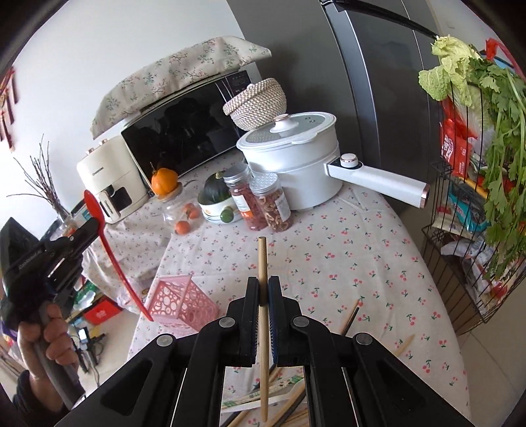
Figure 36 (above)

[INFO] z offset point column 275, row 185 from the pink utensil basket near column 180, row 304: 123 mm.
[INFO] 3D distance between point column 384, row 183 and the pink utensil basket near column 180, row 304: 370 mm.
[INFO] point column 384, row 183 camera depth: 292 mm.
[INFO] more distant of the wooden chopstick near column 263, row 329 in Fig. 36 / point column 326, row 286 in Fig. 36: Point column 326, row 286 in Fig. 36.
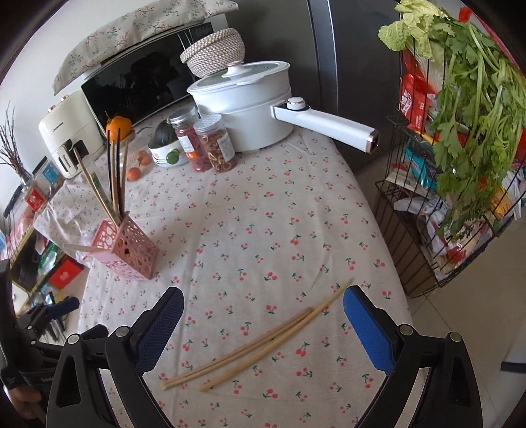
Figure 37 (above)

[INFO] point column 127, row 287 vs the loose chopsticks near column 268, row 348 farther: Point column 127, row 287.
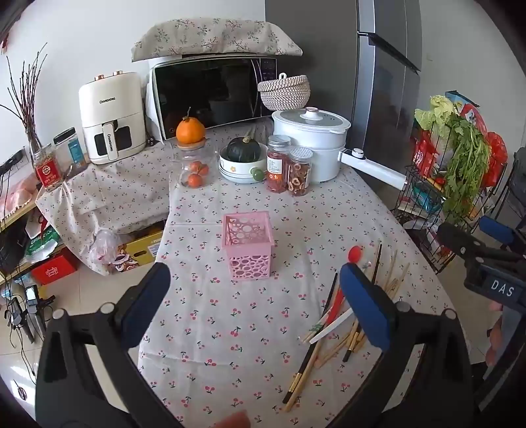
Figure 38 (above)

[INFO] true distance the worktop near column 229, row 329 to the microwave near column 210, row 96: 646 mm.
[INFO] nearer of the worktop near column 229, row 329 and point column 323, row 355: Point column 323, row 355.
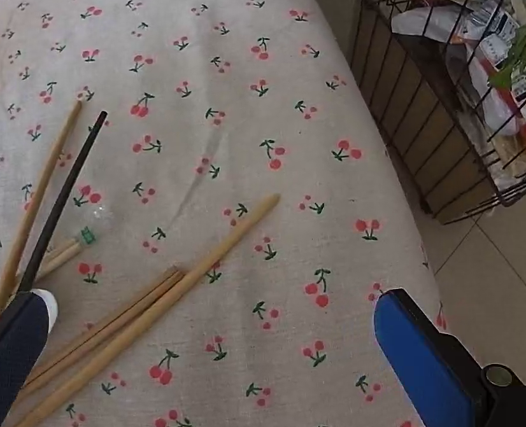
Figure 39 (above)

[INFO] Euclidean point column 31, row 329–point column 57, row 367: 112 mm.
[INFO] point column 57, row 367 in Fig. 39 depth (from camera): 179 mm.
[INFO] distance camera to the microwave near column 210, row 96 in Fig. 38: 585 mm.
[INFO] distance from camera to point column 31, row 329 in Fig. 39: 91 mm.
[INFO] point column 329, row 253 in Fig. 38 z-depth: 389 mm.
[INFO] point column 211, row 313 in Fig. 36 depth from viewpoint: 322 mm.
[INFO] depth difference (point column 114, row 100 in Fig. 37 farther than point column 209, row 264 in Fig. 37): 93 mm.
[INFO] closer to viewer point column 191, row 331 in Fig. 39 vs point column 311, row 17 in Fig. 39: Point column 191, row 331 in Fig. 39.
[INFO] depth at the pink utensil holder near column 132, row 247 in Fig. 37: 266 mm.
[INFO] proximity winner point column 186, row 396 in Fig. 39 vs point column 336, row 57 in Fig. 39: Point column 186, row 396 in Fig. 39.
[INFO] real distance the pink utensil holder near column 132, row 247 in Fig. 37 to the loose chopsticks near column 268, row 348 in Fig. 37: 245 mm.
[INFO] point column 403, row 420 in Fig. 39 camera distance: 170 mm.
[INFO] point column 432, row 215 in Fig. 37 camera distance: 275 mm.
